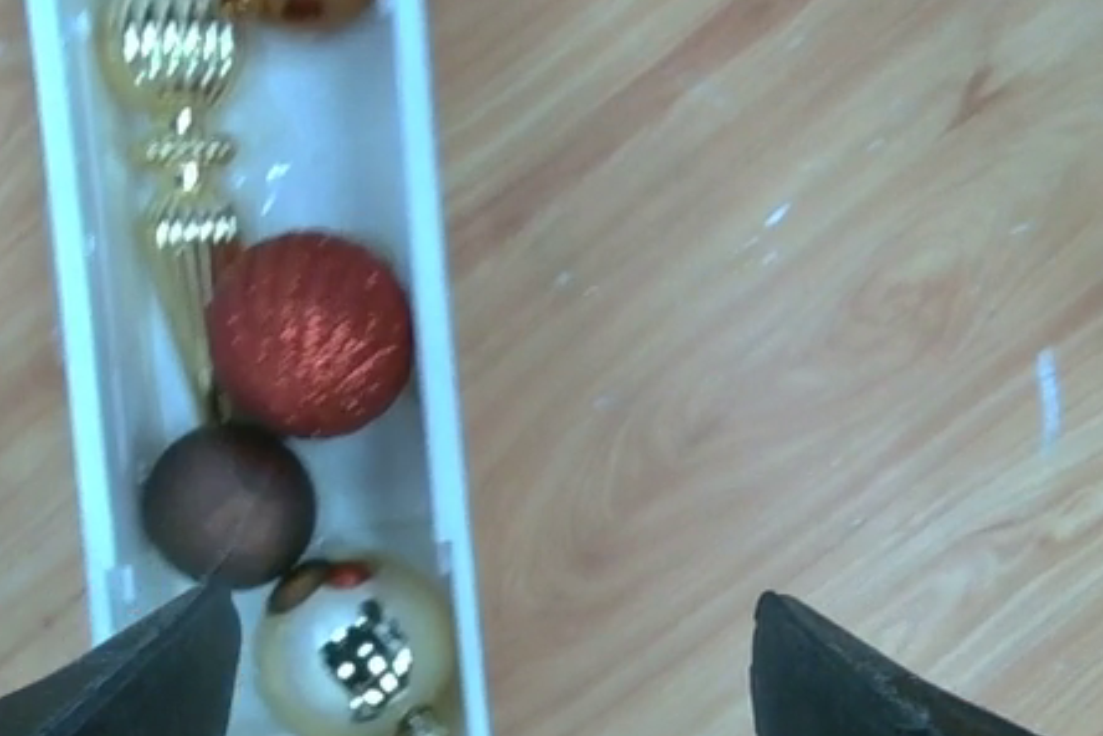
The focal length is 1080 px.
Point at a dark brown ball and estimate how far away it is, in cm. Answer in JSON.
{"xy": [227, 488], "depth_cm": 29.0}
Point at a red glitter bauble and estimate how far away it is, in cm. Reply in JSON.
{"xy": [306, 307], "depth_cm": 27.8}
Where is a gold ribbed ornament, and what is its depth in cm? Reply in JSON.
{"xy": [167, 41], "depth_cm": 28.8}
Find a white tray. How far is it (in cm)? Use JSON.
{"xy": [329, 115], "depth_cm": 32.4}
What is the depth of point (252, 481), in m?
0.292
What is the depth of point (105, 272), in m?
0.285
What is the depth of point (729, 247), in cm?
33.8
